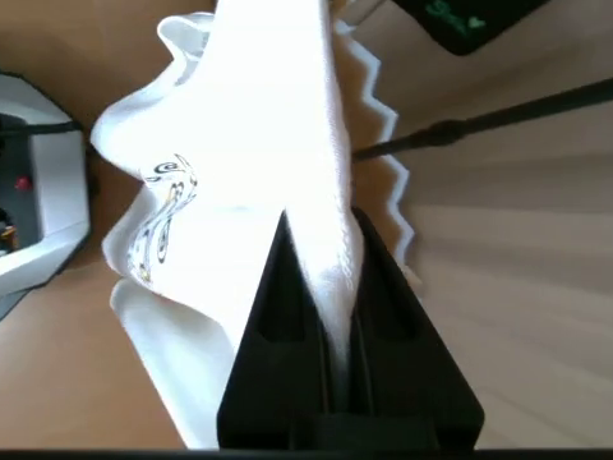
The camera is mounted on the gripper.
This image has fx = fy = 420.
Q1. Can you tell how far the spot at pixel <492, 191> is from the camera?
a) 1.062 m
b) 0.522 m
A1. a

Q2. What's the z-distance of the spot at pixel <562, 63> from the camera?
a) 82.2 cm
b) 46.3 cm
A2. a

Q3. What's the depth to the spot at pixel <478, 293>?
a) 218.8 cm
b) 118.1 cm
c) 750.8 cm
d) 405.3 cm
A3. b

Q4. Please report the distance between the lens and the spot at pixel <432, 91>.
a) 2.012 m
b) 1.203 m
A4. b

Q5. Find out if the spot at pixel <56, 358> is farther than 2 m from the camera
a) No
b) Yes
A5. a

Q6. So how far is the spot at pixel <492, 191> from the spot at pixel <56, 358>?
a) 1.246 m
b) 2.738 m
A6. a

